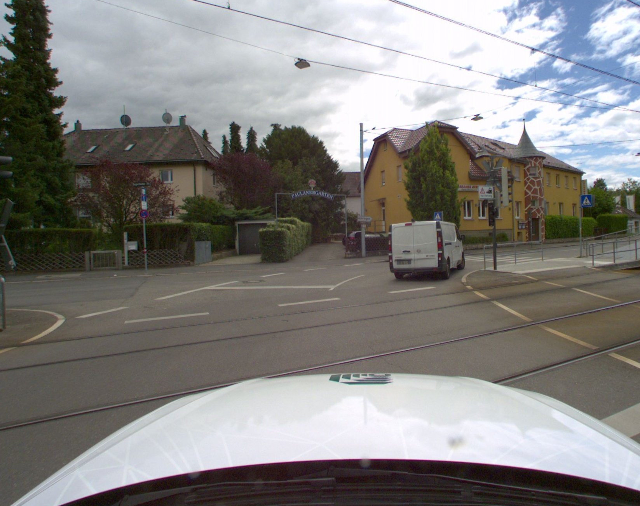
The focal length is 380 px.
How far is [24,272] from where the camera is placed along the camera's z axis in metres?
18.5

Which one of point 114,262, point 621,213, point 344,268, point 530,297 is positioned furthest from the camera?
point 621,213

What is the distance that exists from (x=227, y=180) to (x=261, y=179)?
271 cm

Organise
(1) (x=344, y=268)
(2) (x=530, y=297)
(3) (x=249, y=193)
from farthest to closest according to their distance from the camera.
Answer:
1. (3) (x=249, y=193)
2. (1) (x=344, y=268)
3. (2) (x=530, y=297)

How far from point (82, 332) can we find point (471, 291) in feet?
27.3

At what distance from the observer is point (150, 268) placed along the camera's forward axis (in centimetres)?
1998

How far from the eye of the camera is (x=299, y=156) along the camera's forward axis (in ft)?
134

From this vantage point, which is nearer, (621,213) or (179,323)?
(179,323)

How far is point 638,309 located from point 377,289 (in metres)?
5.80

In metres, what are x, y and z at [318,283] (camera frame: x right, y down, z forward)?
(0.02, 0.96, 12.63)

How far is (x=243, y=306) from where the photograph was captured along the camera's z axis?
8794 mm

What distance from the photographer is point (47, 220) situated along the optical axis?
20602 millimetres

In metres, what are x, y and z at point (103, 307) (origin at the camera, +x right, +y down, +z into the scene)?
(-5.13, 1.25, 9.69)

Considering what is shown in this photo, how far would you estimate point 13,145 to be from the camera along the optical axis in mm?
18627

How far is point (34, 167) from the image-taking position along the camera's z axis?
62.8 feet

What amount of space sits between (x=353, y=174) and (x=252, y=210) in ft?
136

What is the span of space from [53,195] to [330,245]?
20544mm

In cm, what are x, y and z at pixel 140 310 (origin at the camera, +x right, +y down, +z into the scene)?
(-396, 123, 896)

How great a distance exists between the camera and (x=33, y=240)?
61.8 ft

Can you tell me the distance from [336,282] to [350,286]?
1.01 meters

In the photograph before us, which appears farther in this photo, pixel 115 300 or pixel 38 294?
pixel 38 294

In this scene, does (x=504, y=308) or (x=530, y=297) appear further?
(x=530, y=297)

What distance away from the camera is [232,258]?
25.0m
